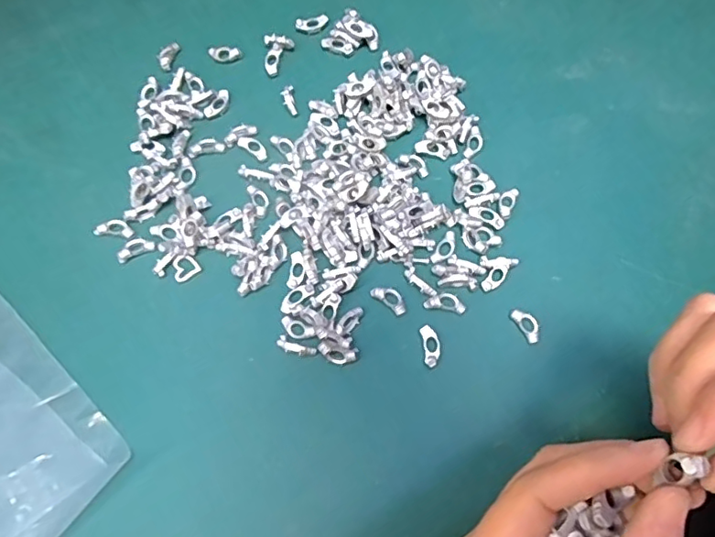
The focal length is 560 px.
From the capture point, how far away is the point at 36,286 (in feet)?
1.058

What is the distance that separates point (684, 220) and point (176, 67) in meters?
0.324

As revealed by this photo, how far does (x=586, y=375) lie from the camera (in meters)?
0.282

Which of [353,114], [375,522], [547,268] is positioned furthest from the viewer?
[353,114]

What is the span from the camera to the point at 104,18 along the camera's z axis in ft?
1.258

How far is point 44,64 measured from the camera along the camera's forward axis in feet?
1.235

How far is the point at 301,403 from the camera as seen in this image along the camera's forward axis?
294mm

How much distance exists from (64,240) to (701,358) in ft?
1.055

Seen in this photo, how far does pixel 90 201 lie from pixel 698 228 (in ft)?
1.160

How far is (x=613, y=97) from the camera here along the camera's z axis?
34.4 centimetres

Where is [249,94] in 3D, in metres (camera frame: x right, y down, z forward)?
(-0.067, -0.108, 0.356)

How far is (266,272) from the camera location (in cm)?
31.3

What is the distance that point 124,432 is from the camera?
0.962 ft

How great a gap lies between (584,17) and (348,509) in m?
0.340

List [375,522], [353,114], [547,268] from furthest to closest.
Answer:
[353,114] → [547,268] → [375,522]

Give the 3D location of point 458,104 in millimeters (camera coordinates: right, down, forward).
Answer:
(60, -96, 327)

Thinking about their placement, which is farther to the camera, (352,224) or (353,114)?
(353,114)

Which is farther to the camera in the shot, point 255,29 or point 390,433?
point 255,29

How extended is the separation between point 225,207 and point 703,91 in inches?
11.99

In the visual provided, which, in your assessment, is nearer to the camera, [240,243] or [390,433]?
[390,433]

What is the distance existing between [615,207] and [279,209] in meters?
0.196

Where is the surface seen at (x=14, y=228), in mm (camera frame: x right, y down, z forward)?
(-196, -23, 335)

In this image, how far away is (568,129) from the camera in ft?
1.113
